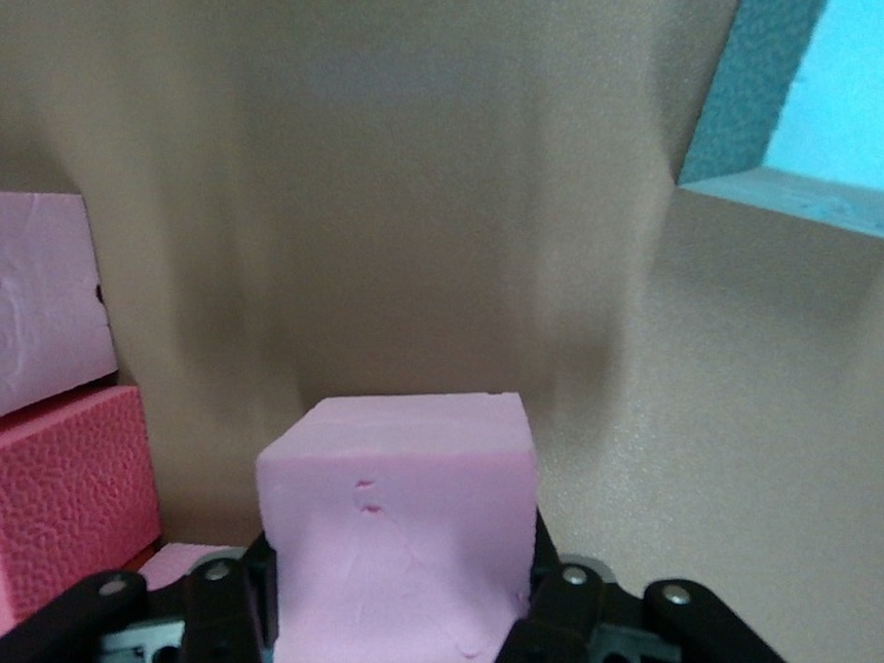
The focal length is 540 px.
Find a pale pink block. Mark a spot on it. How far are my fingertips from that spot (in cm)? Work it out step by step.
Where the fingertips would meet: at (412, 539), depth ≈ 16.4 cm
Pale pink block: at (401, 497), depth ≈ 11.7 cm
Ahead = object depth - fingertip depth = 11.7 - 16.4 = -4.7 cm
Right of the fingertips ≈ 0.0 cm
Down from the fingertips ≈ -2.7 cm
Total distance = sqrt(ahead^2 + right^2 + down^2) = sqrt((-4.7)^2 + 0.0^2 + (-2.7)^2) = 5.4 cm
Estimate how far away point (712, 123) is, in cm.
13.4
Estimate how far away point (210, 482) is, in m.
0.194
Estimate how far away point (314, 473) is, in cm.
11.7
